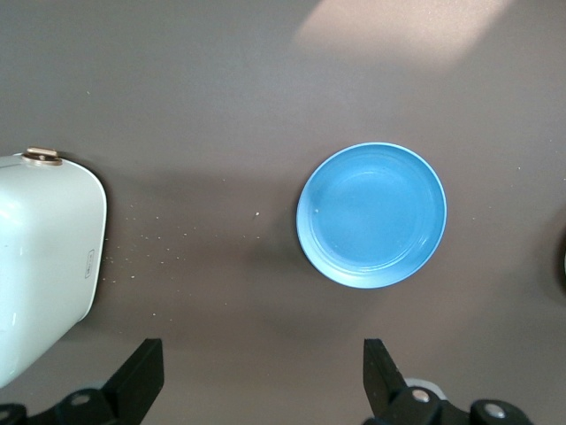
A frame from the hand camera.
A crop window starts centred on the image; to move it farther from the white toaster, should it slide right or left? right
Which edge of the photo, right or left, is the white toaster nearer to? left
